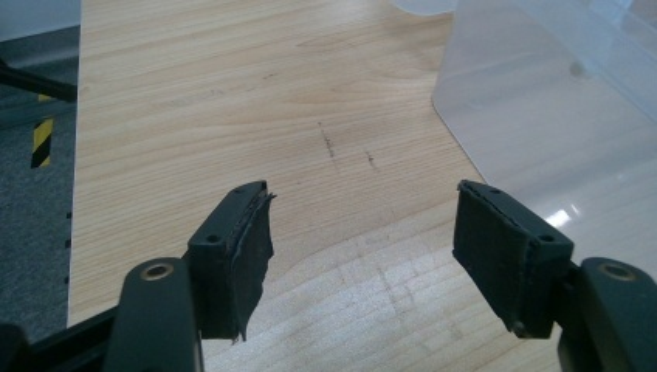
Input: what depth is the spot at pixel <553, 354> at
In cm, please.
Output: 15
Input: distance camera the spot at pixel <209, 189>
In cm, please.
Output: 19
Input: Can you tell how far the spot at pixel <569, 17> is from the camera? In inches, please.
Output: 4
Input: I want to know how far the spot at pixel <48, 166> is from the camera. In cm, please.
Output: 94
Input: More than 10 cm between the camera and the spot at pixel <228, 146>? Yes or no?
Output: Yes
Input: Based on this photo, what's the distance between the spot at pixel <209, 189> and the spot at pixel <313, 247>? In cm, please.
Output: 7
